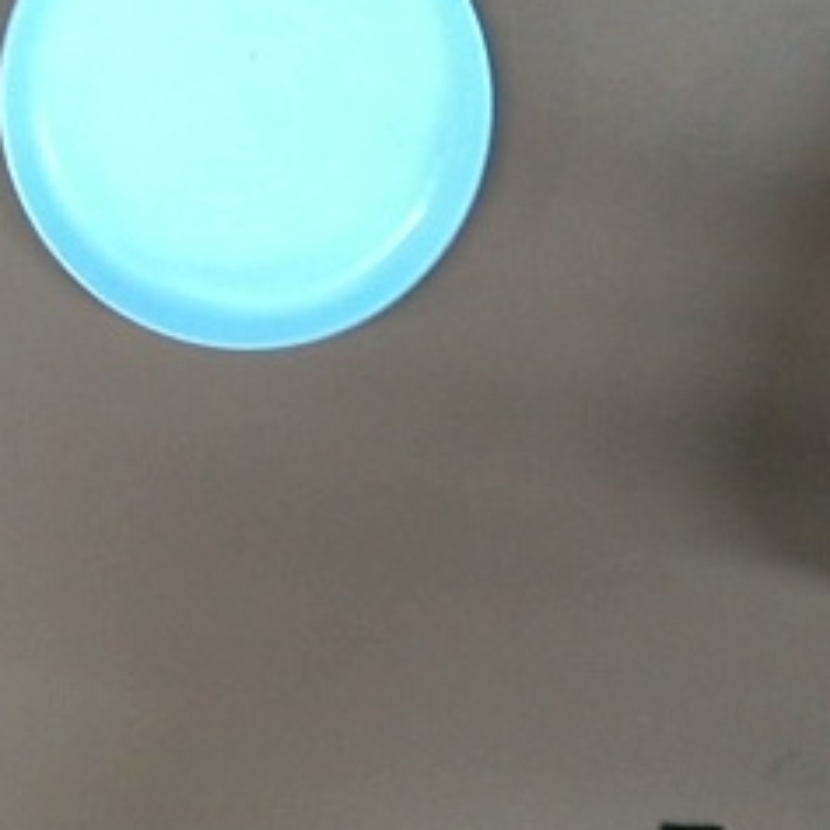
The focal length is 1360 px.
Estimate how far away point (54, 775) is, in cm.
61.9
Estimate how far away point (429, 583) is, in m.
0.599
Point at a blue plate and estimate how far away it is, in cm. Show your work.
Location: (246, 75)
Endpoints: (1, 101), (488, 101)
Apparent size = 488 − 1 = 487 px
Actual size ≈ 18.5 cm
Depth = focal length × actual size / apparent size = 1360 × 18.5 / 487 = 51.7 cm
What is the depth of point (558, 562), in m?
0.600
